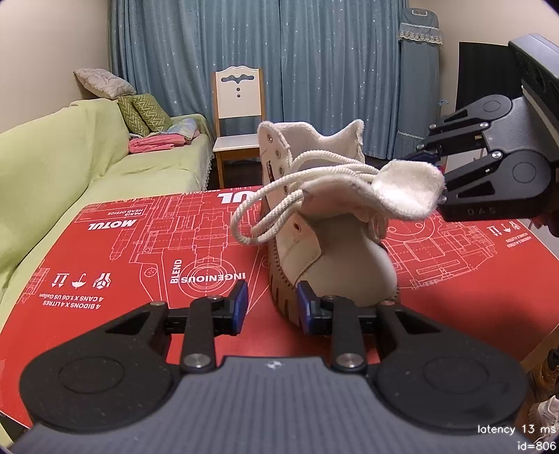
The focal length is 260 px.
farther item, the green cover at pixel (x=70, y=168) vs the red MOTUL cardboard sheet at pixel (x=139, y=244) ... The green cover.
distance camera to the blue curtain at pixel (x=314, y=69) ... 2.14 m.
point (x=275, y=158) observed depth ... 0.23 m.
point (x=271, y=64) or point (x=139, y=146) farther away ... Point (x=271, y=64).
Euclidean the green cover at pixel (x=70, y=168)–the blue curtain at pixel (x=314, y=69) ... 2.16 m.
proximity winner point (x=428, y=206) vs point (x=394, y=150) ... Point (x=428, y=206).
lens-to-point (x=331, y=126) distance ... 2.46 m.
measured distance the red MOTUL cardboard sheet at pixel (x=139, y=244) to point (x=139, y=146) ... 1.64 m.
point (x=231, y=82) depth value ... 1.75 m.
